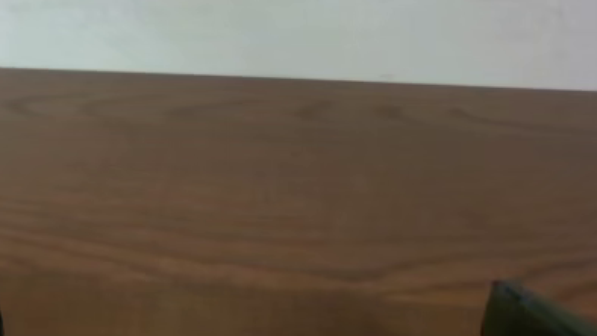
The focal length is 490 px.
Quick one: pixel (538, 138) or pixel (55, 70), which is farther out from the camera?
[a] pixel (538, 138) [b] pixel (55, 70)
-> [b] pixel (55, 70)
